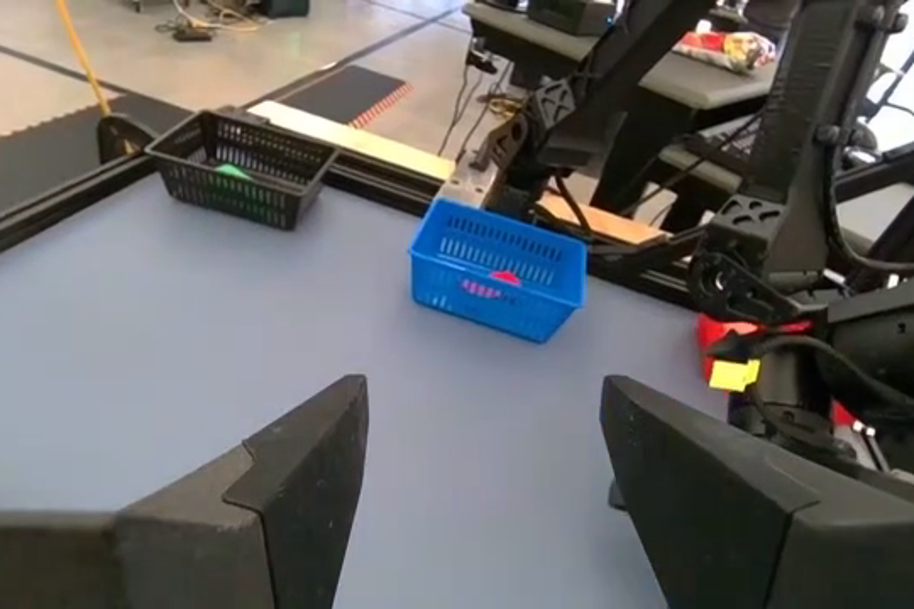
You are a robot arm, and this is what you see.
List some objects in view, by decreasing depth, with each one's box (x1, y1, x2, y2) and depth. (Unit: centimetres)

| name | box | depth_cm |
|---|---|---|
| black plastic basket | [147, 112, 337, 230] | 60.2 |
| blue plastic basket | [410, 200, 587, 343] | 55.7 |

